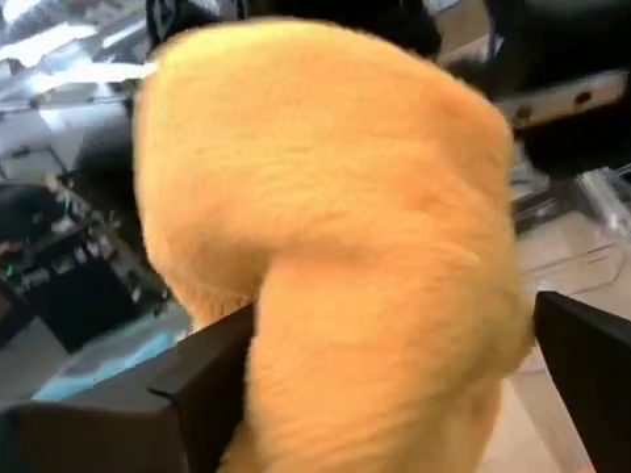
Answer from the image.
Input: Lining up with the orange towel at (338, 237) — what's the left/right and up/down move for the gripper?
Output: 1.8 cm left; 3.0 cm up
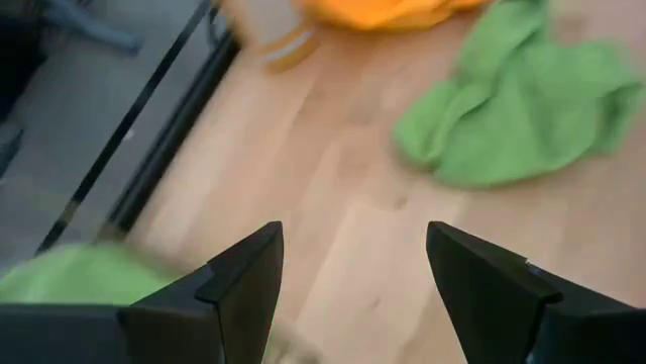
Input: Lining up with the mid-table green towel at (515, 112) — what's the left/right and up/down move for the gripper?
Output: 14.6 cm right; 2.0 cm up
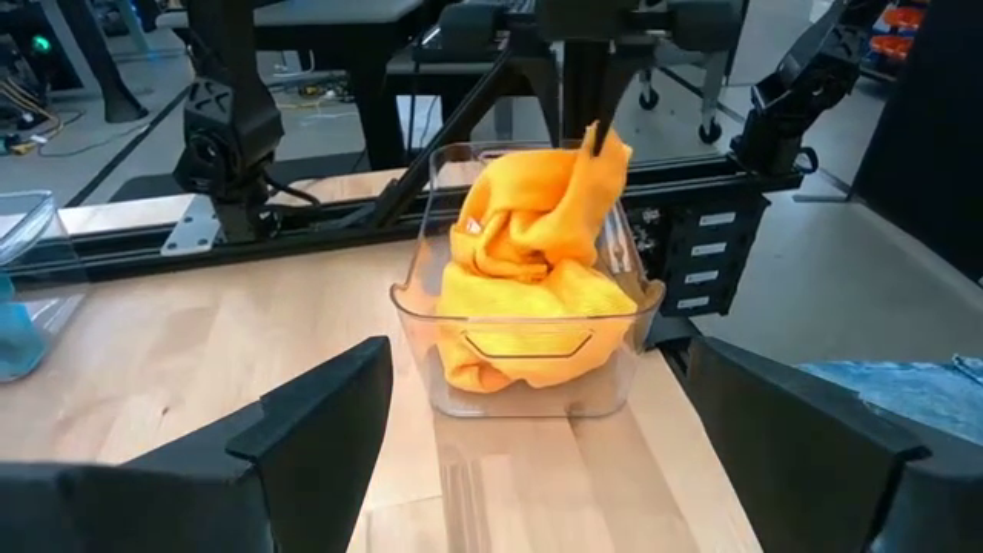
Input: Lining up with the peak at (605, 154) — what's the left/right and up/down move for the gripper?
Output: 6.6 cm right; 2.0 cm up
